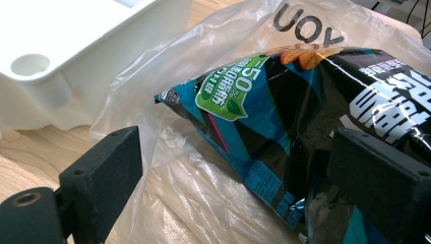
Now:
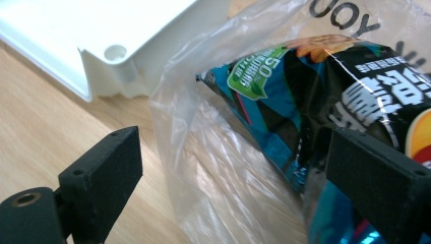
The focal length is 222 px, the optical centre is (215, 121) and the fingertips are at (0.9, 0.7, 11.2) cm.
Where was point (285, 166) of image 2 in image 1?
[275, 199]
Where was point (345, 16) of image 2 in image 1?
[309, 30]
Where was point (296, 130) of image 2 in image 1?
[285, 155]
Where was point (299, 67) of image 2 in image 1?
[284, 77]
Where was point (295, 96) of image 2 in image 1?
[281, 113]
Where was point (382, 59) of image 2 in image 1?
[382, 62]
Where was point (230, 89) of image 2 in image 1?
[199, 110]
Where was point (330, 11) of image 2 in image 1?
[295, 25]
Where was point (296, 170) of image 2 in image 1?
[291, 204]
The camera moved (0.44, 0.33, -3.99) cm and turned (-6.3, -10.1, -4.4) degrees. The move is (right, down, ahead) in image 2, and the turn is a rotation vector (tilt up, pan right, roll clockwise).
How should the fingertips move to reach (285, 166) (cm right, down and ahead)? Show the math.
Match in image 1: (275, 199)
Lens distortion: small
Without the rotation = (275, 199) rotated by (6.3, 10.1, 4.4) degrees = (311, 182)
Shift in x = 311 - 285 = 26 px
Pixels from centre = 311 - 215 = 96 px
Depth = (focal length * move right - pixels from centre * move ahead) / shift = (222 * 0.44 - 96 * (-3.99)) / 26 = (97.68 - (-383.04)) / 26 = 480.72 / 26 = 18.5 cm
Right of the camera = (x - centre x) * depth / focal length = (285 - 215) * 18.5 / 222 = 5.8 cm
Down from the camera = (y - centre y) * depth / focal length = (166 - 121) * 18.5 / 222 = 3.8 cm
Offset = (right, down, depth) - fingertips = (5.8, 3.8, 18.5) - (0.9, 0.7, 11.2) = (4.9, 3.1, 7.3) cm
Between the fingers? no
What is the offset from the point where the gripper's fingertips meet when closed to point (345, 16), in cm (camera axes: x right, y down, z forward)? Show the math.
Match in image 1: (309, 30)
Lens distortion: small
Without the rotation = (309, 30) rotated by (6.3, 10.1, 4.4) degrees = (376, -1)
Shift in x = 376 - 345 = 31 px
Pixels from centre = 376 - 215 = 161 px
Depth = (focal length * move right - pixels from centre * move ahead) / shift = (222 * 0.44 - 161 * (-3.99)) / 31 = (97.68 - (-642.39)) / 31 = 740.07 / 31 = 23.9 cm
Right of the camera ~ 14.2 cm
Down from the camera ~ -11.5 cm
Offset = (right, down, depth) - fingertips = (14.2, -11.5, 23.9) - (0.9, 0.7, 11.2) = (13.3, -12.2, 12.7) cm
Between the fingers? no
